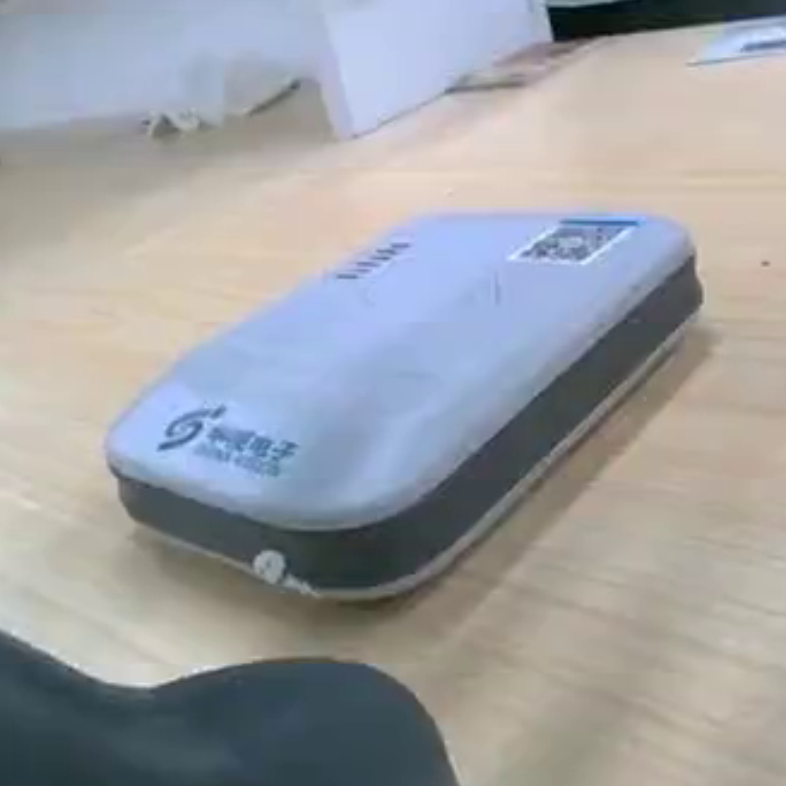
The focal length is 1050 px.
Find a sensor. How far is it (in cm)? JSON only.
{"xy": [409, 380], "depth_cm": 19.5}
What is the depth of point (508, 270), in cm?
23.3
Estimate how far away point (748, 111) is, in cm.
41.6
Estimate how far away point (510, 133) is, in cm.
47.9
